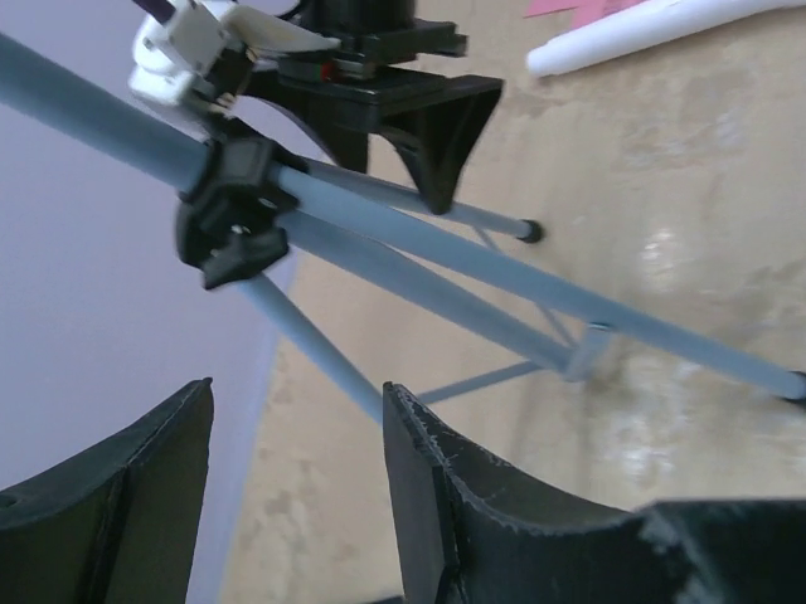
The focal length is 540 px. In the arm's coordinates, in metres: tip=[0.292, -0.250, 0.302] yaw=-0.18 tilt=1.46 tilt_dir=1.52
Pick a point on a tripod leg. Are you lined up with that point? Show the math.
Tripod leg: pixel (334, 204)
Going straight down, the gripper lands at: (684, 524)
Gap right in the picture ≈ 0.005 m, after correcting for the viewing angle (in raw pixels, the point is left of the landing spot)
Gap up in the picture ≈ 0.072 m
Picture right, in the arm's axes = (cos(yaw), sin(yaw)) = (cos(-0.18), sin(-0.18)) = (0.984, -0.179)
Picture up, in the arm's axes = (-sin(yaw), cos(yaw)) = (0.179, 0.984)
Move = gap right × picture right + gap up × picture up = 0.005 × (0.984, -0.179) + 0.072 × (0.179, 0.984) = (0.018, 0.070) m
Target = tip + move = (0.292, -0.250) + (0.018, 0.070) = (0.310, -0.180) m
Length of the move = √(0.018² + 0.070²) = 0.072 m
Lined up (within 0.02 m)? 0.072 ≥ 0.02, so no
